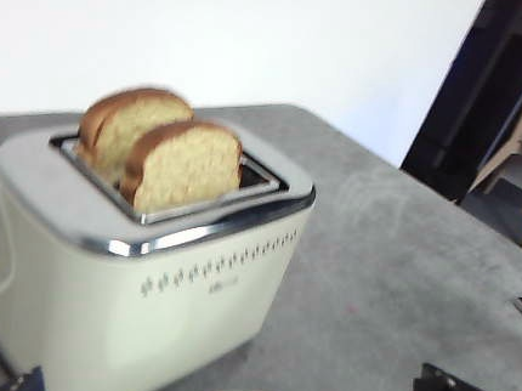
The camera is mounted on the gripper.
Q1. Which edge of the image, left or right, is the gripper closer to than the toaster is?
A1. Right

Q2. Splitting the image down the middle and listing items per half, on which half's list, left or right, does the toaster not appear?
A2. Right

